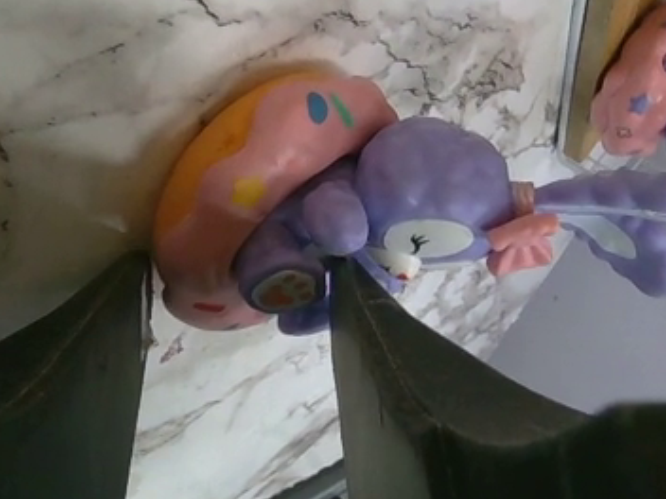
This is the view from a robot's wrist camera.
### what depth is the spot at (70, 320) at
From the lens, the spot at (70, 320) is about 10.6 centimeters away.

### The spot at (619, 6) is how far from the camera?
In camera coordinates, the spot at (619, 6) has a depth of 24.7 centimeters.

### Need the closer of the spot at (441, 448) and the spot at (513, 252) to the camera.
Comparing the spot at (441, 448) with the spot at (513, 252), the nearer to the camera is the spot at (441, 448).

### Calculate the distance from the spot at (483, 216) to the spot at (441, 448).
The direct distance between the spot at (483, 216) and the spot at (441, 448) works out to 7.7 centimeters.

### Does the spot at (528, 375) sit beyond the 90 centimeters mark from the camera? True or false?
false

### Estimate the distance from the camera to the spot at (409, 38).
The spot at (409, 38) lies at roughly 17.8 centimeters from the camera.

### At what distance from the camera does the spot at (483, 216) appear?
The spot at (483, 216) sits 13.2 centimeters from the camera.

